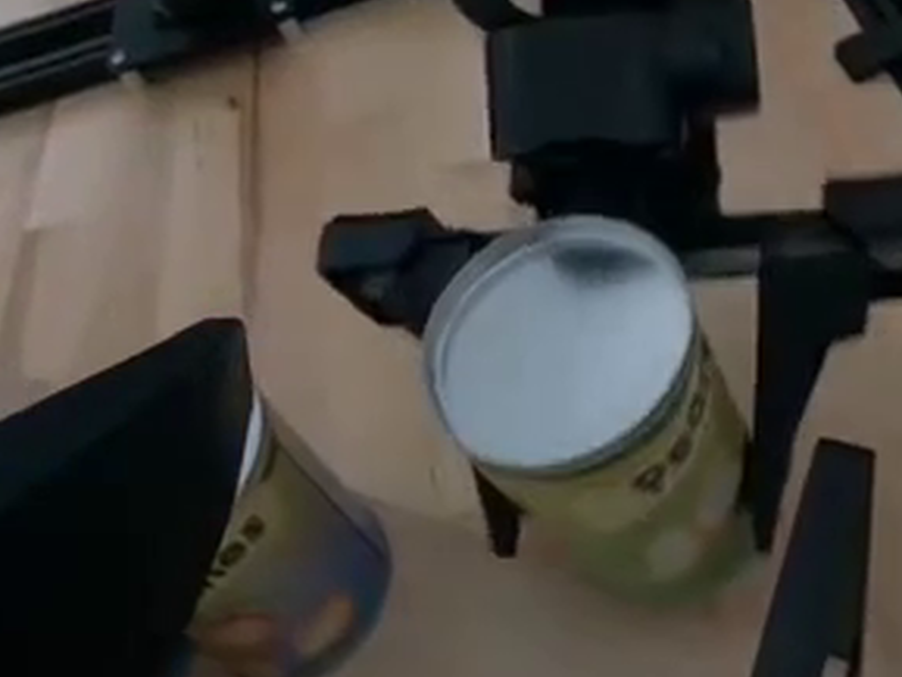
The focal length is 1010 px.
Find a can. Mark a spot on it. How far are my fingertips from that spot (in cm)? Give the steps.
Where the fingertips would meet: at (628, 382), depth ~ 11.0 cm
Can: at (578, 394), depth ~ 23.4 cm
Forward = object depth - fingertip depth = 23.4 - 11.0 = 12.4 cm
Right of the fingertips ~ 0.0 cm
Down from the fingertips ~ 2.5 cm
Distance = sqrt(forward**2 + right**2 + down**2) = sqrt(12.4**2 + 0.0**2 + 2.5**2) = 12.6 cm
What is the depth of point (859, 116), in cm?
48.0
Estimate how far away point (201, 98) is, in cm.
61.6
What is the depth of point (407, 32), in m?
0.61
